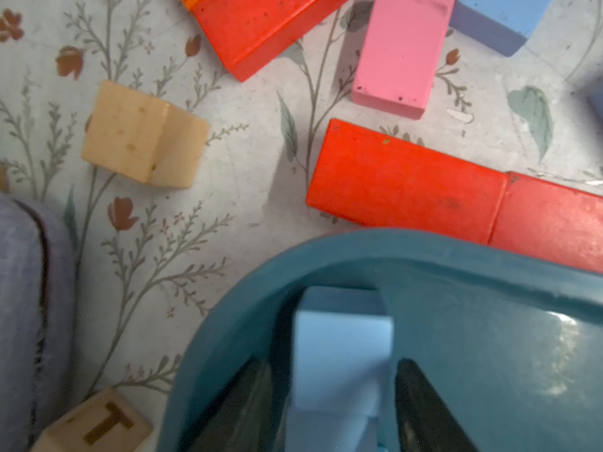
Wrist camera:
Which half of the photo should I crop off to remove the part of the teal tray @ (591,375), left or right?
Right.
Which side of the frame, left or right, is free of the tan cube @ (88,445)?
Right.
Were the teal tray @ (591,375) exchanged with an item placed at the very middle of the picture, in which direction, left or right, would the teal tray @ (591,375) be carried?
Left.
